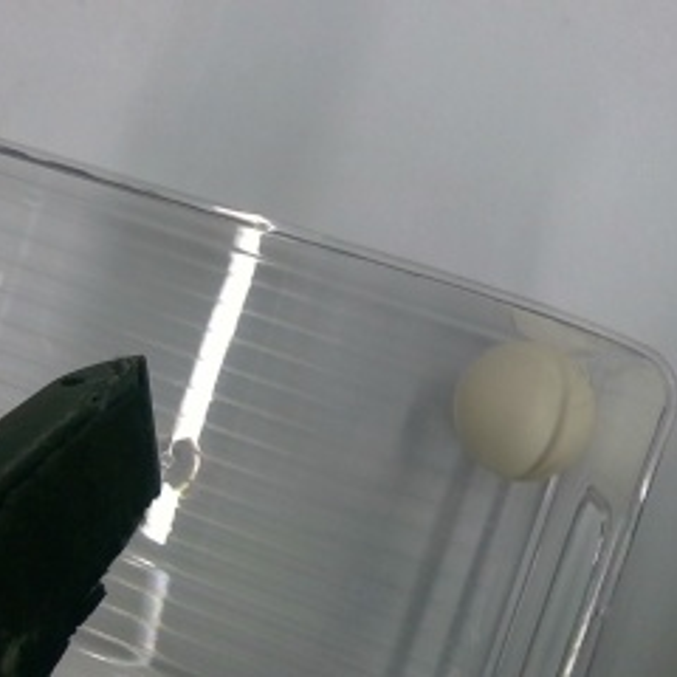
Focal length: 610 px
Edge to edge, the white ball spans 3.8 centimetres.
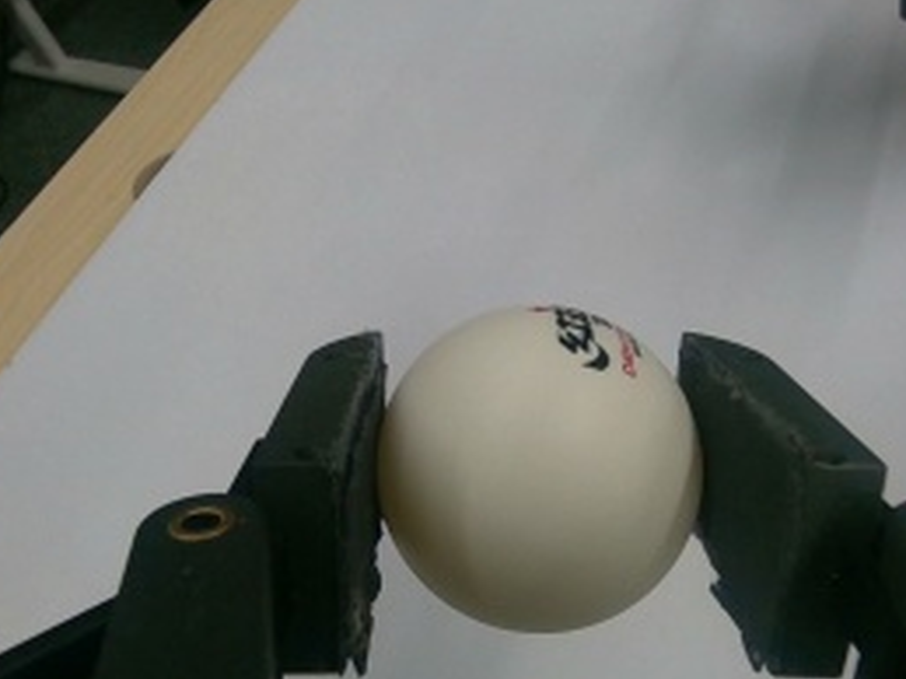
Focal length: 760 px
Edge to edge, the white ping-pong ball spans 3.2 centimetres.
